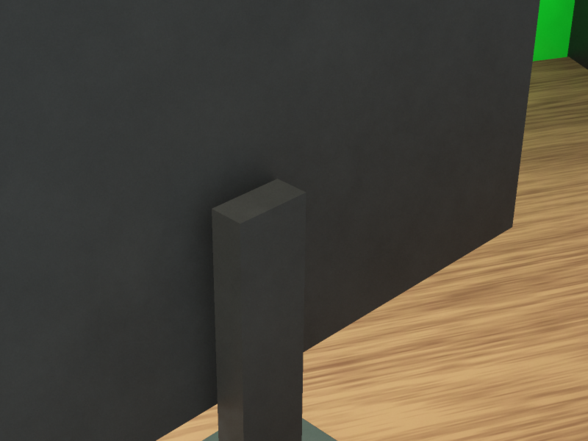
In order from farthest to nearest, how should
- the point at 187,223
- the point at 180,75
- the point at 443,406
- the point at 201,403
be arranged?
1. the point at 443,406
2. the point at 201,403
3. the point at 187,223
4. the point at 180,75

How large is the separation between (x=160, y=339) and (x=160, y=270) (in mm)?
48

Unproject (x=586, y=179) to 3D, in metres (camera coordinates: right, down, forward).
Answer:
(0.337, -0.047, 1.320)

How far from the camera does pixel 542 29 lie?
5.299ft

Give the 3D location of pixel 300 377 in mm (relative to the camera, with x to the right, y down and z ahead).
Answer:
(5, 106, 770)

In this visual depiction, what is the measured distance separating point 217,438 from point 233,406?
0.18 metres

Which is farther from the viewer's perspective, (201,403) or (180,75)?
(201,403)

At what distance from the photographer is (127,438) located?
70.5cm

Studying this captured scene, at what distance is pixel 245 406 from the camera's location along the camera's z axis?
0.74m

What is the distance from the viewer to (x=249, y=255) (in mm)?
683

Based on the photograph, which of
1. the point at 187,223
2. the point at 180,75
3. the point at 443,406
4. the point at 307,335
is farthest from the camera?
the point at 443,406

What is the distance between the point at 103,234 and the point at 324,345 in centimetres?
44.1

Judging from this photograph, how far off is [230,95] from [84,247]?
12.3 cm

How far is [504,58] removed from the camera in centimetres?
85.9

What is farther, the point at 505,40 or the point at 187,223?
the point at 505,40

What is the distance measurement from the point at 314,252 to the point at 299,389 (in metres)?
0.09

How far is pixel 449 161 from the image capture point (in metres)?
0.85

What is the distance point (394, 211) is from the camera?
82.6 centimetres

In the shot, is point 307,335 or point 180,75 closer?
point 180,75

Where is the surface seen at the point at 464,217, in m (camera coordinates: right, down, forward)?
(0.134, -0.003, 0.901)

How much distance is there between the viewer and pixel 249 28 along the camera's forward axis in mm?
651

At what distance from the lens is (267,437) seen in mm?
767

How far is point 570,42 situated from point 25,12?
1226 mm
